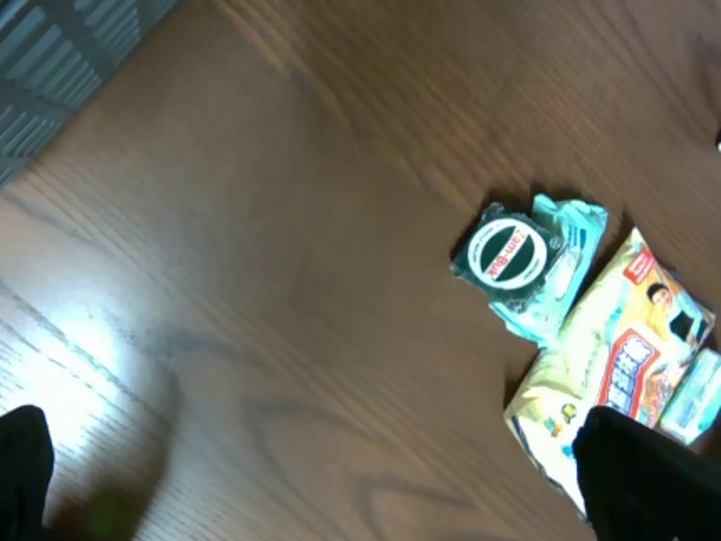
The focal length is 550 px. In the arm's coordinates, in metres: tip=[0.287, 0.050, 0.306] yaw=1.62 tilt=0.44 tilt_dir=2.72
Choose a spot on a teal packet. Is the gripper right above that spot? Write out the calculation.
Teal packet: at (570, 218)
Going straight down, the gripper lands at: (218, 264)
Gap right in the picture ≈ 0.268 m
Gap up in the picture ≈ 0.036 m
Picture right, in the arm's axes = (cos(yaw), sin(yaw)) = (cos(1.62), sin(1.62)) = (-0.049, 0.999)
Picture up, in the arm's axes = (-sin(yaw), cos(yaw)) = (-0.999, -0.049)
Move = gap right * picture right + gap up * picture up = 0.268 * (-0.049, 0.999) + 0.036 * (-0.999, -0.049) = (-0.049, 0.266) m
Goal = tip + move = (0.287, 0.050) + (-0.049, 0.266) = (0.238, 0.316) m
Distance to move = sqrt((-0.049)^2 + 0.266^2) = 0.270 m
Lined up (within 0.02 m)? 0.270 >= 0.02, so no
